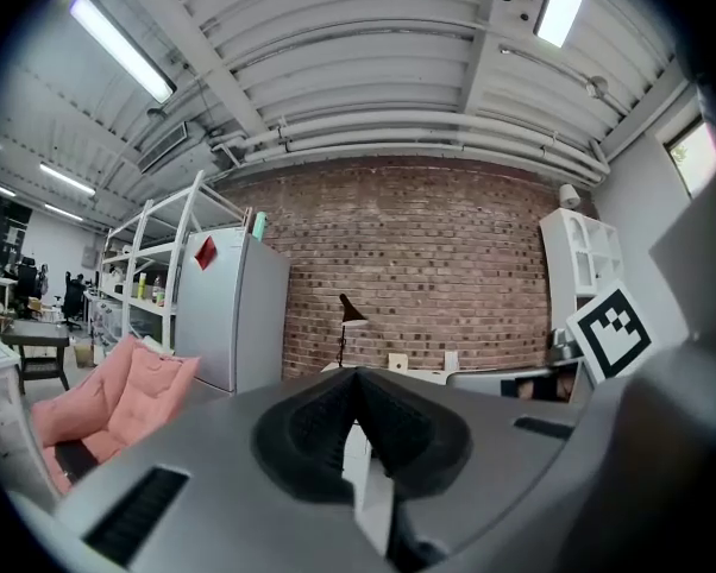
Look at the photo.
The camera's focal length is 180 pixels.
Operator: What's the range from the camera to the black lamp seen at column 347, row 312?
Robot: 0.97 m
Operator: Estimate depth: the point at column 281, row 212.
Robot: 1.47 m
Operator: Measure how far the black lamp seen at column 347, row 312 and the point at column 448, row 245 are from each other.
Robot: 0.91 m
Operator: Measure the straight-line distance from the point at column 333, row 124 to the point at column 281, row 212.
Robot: 0.86 m
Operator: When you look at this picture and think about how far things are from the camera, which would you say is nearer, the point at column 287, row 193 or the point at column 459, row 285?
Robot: the point at column 459, row 285
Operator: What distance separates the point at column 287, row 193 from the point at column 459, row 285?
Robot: 1.67 m
